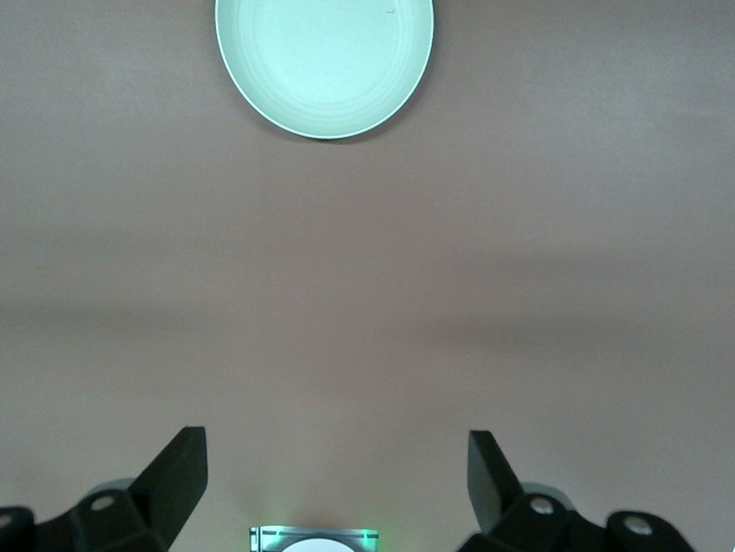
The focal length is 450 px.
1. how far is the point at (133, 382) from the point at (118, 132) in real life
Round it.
32 cm.
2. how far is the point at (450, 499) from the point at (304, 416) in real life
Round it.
26 cm.
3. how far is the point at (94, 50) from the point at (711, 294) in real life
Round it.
80 cm.
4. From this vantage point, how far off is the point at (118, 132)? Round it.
51 cm.
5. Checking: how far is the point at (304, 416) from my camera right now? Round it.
61 cm.
